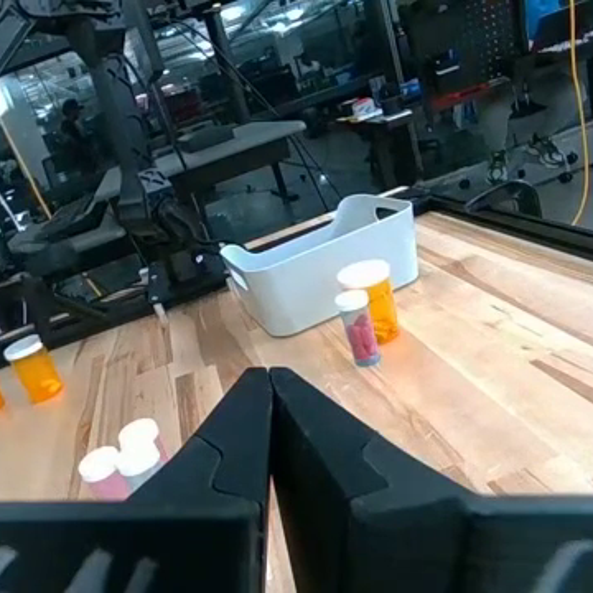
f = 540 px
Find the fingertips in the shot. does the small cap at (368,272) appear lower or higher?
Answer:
Higher.
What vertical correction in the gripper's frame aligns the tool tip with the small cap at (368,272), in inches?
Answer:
down: 3.6
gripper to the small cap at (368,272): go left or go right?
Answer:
right
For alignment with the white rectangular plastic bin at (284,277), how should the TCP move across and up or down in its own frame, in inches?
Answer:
right: 1.8; down: 4.3
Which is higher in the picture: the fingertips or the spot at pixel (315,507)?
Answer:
The fingertips.
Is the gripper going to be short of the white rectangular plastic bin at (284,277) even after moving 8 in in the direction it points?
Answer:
Yes.
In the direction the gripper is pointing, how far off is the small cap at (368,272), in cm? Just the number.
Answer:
36.1
